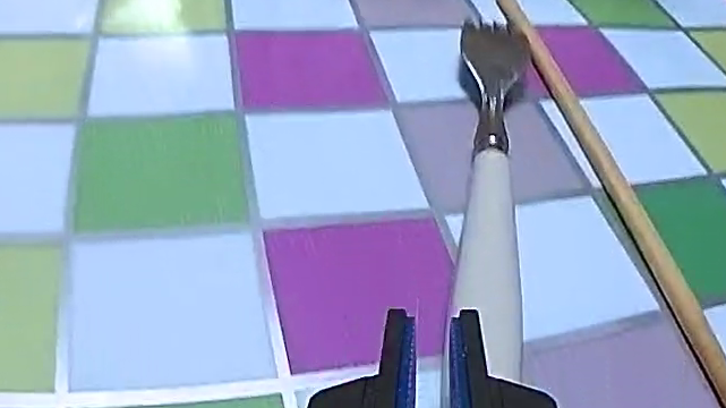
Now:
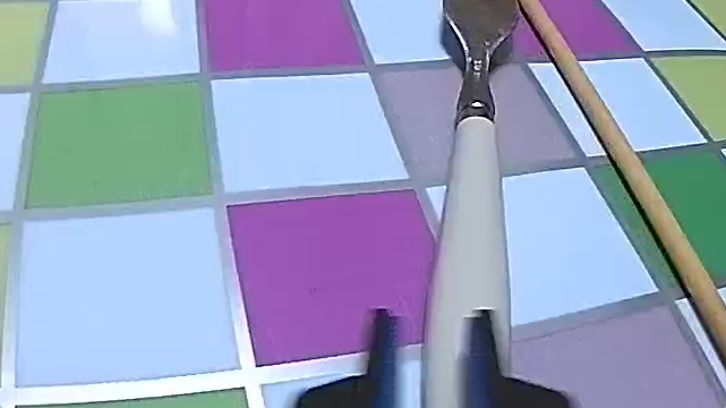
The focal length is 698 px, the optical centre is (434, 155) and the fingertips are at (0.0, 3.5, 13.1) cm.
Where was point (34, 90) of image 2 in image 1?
[79, 121]
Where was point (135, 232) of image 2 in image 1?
[178, 254]
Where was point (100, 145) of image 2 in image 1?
[143, 174]
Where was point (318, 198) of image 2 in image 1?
[347, 225]
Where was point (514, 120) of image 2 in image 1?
[527, 153]
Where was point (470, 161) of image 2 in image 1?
[485, 192]
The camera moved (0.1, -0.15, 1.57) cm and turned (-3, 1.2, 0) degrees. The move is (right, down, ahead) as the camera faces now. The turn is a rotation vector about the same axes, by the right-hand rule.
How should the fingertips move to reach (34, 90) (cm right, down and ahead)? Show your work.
Same point in image 1: (79, 121)
Lens distortion: too large to triangulate
Depth by eye ~ 17.2 cm
Right of the camera ~ -11.2 cm
Down from the camera ~ -1.8 cm
Offset = (right, down, depth) - fingertips = (-11.2, -1.8, 17.2) - (0.0, 3.5, 13.1) = (-11.2, -5.3, 4.1) cm
Is that point where the fingertips would close? no
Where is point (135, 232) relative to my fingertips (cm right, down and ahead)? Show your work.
Same point in image 1: (178, 254)
Lens distortion: too large to triangulate
Depth by eye ~ 14.8 cm
Right of the camera ~ -6.8 cm
Down from the camera ~ 1.8 cm
Offset = (right, down, depth) - fingertips = (-6.8, 1.8, 14.8) - (0.0, 3.5, 13.1) = (-6.8, -1.7, 1.7) cm
Is that point where the fingertips would close? no
